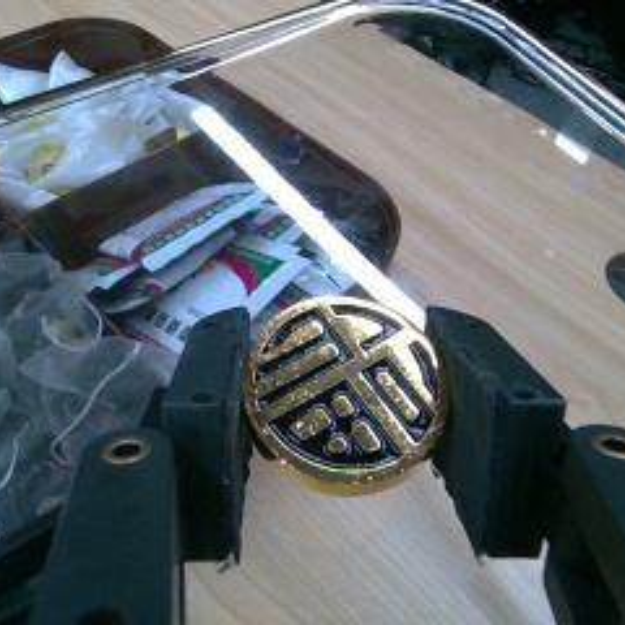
How wide does the round black-and-gold knob measure? Answer: 1.3 inches, roughly.
Where along the depth axis is the round black-and-gold knob, counting from the camera? Answer: 3.6 inches.
